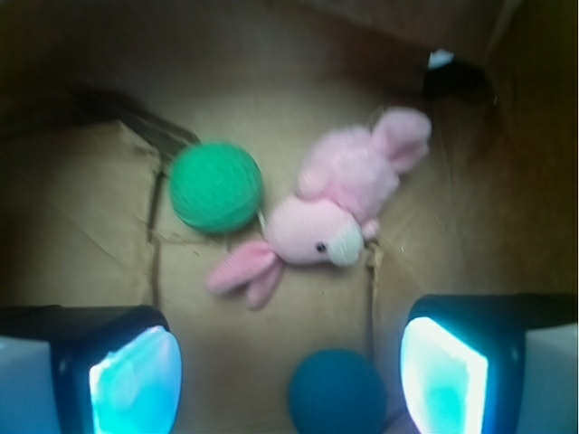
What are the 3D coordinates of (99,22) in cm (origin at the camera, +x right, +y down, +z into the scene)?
(-7.3, -8.3, 11.5)

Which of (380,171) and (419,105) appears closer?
(380,171)

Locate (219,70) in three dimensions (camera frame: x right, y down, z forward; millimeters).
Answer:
(-28, -76, 147)

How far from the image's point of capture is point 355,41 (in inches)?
5.48

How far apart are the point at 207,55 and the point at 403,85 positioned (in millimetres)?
103

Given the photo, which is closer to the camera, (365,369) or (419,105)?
(365,369)

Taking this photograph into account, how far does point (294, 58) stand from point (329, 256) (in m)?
0.100

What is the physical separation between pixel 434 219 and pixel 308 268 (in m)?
0.070

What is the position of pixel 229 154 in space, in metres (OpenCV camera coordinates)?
(-0.018, -0.027, 0.119)

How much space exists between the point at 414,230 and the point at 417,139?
5.6 cm

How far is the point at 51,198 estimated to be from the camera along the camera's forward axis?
0.141m

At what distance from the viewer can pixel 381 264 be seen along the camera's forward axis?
145 mm

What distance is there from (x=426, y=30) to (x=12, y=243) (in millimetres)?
203

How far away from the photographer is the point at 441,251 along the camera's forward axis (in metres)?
0.149

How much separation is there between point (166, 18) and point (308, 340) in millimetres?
160

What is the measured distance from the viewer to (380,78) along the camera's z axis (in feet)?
0.508

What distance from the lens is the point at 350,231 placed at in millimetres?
117

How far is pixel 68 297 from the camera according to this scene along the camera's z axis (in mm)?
135

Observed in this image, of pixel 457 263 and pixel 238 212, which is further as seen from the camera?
pixel 457 263

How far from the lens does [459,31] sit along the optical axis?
9.0 cm

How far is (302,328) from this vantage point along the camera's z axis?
14.3cm
